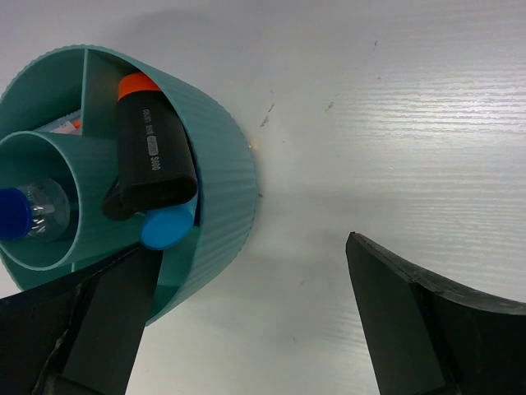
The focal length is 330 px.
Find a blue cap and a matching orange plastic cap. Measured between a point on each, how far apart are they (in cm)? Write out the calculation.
Blue cap: pixel (15, 206), depth ≈ 13.9 cm
Matching orange plastic cap: pixel (137, 81), depth ≈ 14.9 cm
Difference across the image ≈ 7.5 cm
Depth difference = 14.9 − 13.9 = 1.0 cm
Total distance = √(difference across the image² + depth difference²) = √(7.5² + 1.0²) = 7.6 cm
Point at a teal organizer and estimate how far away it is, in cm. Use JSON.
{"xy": [70, 78], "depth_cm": 17.7}
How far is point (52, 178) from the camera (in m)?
0.158
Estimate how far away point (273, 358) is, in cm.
24.5
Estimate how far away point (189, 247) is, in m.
0.158
